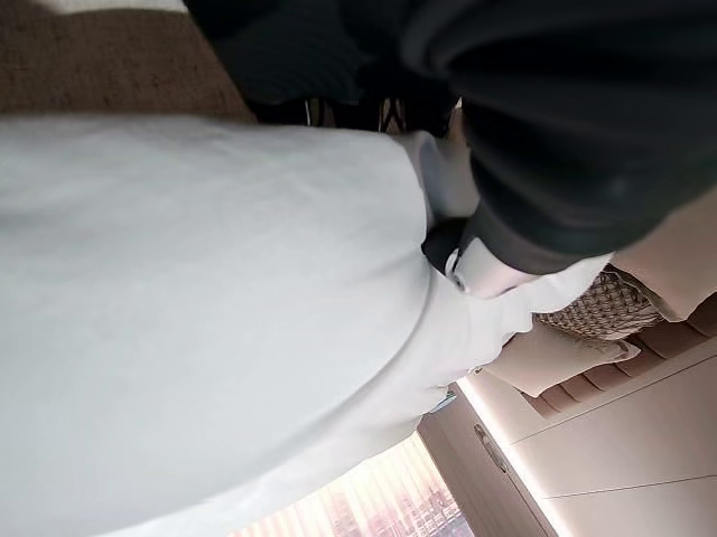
> How far back from the lens is the spot at x=347, y=364 (m)? Tell me briefly.
Looking through the camera, the spot at x=347, y=364 is about 0.131 metres away.
> The spot at x=139, y=331 is how far from the camera (m)? Tell me briefly.
From the viewpoint of this photo, the spot at x=139, y=331 is 0.096 metres away.
> the depth at the spot at x=141, y=264 (m)? Tell me briefly.
The range from the camera to the spot at x=141, y=264 is 0.094 metres.
> Tell me whether the spot at x=186, y=492 is closer to the camera than the spot at x=55, y=329.
no
